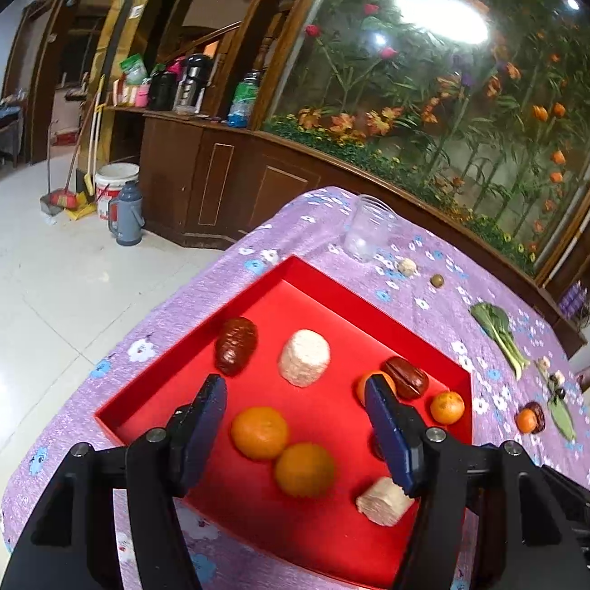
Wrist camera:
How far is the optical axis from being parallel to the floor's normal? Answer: 53°
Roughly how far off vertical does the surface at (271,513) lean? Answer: 88°
